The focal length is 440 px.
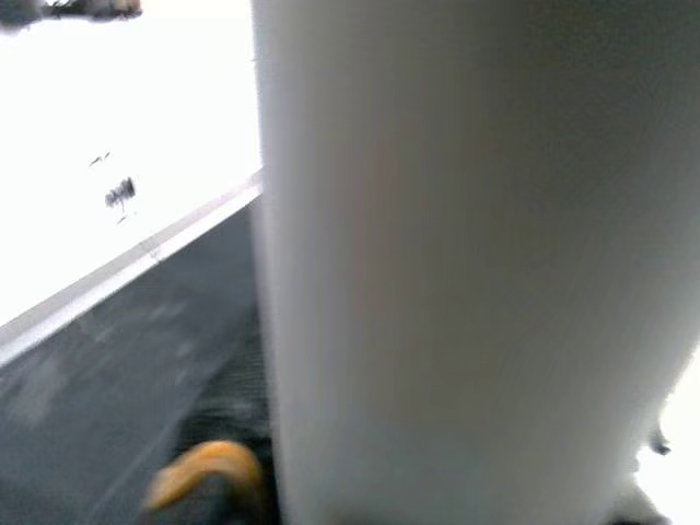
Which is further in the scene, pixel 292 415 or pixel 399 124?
pixel 292 415

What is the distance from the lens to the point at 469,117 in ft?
0.109

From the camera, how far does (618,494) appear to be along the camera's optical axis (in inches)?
2.47

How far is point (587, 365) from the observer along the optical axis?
0.042 metres

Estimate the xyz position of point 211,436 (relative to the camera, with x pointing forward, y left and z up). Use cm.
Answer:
(8.1, 2.6, -3.3)

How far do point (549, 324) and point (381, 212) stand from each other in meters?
0.018

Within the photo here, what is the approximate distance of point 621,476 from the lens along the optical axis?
6.1cm

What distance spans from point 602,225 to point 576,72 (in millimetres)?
11

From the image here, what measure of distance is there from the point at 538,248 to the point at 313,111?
2.5cm

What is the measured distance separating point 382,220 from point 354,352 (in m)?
0.020

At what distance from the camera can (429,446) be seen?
0.057m

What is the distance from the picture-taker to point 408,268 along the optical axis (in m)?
0.046

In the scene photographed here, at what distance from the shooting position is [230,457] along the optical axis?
7.1 cm

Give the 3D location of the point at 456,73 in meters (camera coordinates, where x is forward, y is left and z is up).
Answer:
(0.032, -0.008, 0.013)

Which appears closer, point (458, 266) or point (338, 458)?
point (458, 266)

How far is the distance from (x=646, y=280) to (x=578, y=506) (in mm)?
46

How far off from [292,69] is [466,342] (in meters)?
0.033

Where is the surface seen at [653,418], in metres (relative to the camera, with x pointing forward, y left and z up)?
(0.053, -0.037, -0.019)

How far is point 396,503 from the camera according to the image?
0.207ft

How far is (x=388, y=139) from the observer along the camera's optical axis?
42 millimetres
